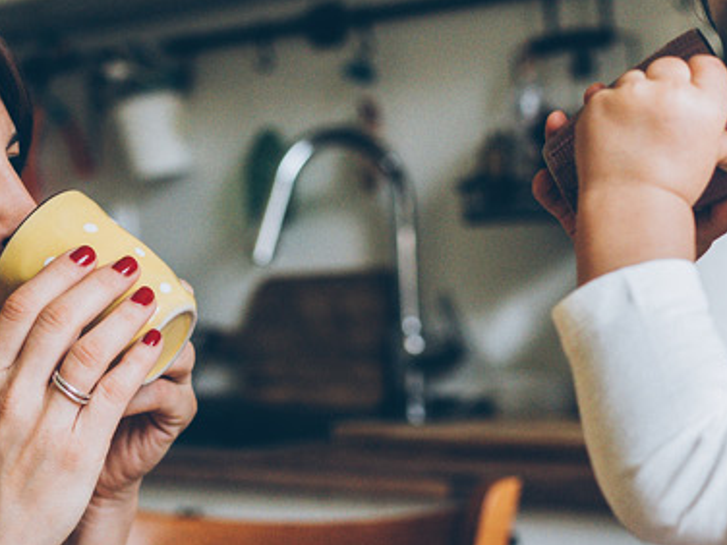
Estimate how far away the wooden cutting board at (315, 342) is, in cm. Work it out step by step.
Edge pixels: (227, 342), (399, 342)
Physical size ~ 30.5 cm
Apparent size = 399 - 227 = 172 px
Focal length ~ 1360 px
Depth = focal length * physical size / apparent size = 1360 * 30.5 / 172 = 241.2 cm
